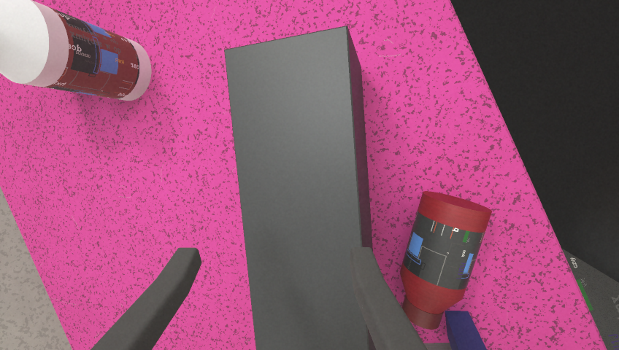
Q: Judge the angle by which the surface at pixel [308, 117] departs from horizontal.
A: roughly 0 degrees
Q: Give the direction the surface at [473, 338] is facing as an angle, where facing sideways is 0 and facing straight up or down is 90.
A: roughly 0 degrees
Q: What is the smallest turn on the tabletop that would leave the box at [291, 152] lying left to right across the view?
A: roughly 85 degrees
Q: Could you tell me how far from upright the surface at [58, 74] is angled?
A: roughly 1 degree
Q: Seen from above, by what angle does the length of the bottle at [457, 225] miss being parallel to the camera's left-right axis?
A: roughly 78 degrees
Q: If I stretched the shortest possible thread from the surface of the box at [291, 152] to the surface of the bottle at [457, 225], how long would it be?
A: roughly 0.021 metres
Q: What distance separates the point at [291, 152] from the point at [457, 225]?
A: roughly 0.124 metres
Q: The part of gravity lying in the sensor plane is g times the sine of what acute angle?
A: roughly 16 degrees
